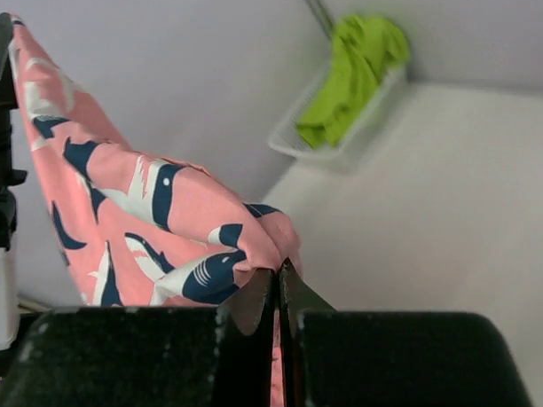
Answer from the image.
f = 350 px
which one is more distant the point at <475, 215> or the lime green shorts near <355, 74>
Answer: the lime green shorts near <355, 74>
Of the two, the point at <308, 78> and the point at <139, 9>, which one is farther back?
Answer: the point at <308, 78>
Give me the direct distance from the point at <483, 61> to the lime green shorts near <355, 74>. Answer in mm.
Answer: 266 millimeters
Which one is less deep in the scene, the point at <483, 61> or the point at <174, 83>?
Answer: the point at <483, 61>
